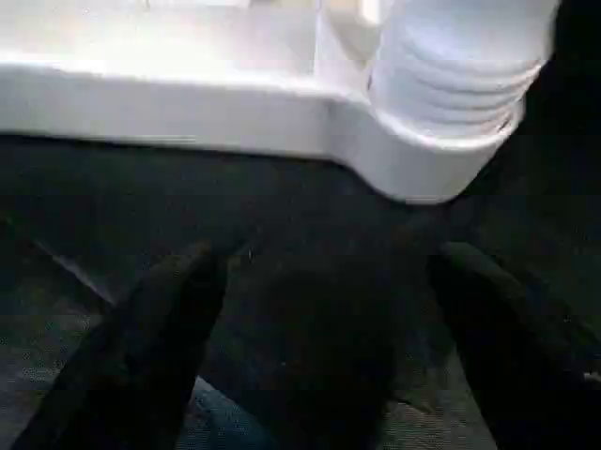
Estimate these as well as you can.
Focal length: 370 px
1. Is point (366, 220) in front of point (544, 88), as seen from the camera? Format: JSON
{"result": true}
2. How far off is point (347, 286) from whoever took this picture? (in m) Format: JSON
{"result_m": 0.128}
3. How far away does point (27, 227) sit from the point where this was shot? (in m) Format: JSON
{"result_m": 0.133}
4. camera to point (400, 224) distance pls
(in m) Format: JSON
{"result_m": 0.141}
